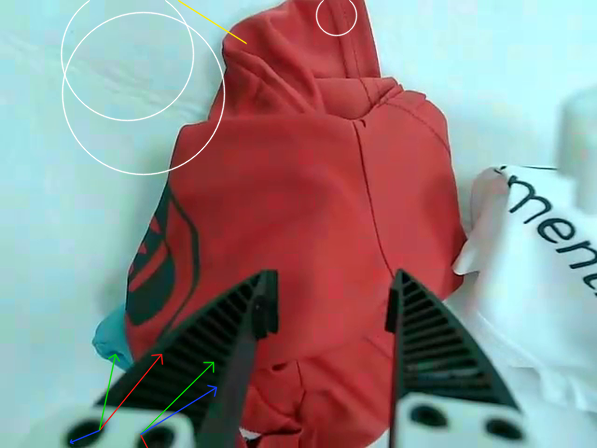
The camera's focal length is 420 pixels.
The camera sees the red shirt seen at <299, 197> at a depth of 6.9 inches.
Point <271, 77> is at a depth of 8.4 inches.
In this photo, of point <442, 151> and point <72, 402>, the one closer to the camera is point <442, 151>.
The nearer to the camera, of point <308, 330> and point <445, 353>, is point <445, 353>.
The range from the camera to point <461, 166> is 9.1 inches.
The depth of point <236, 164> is 7.3 inches.
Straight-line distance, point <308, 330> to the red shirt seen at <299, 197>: 2.1 inches.
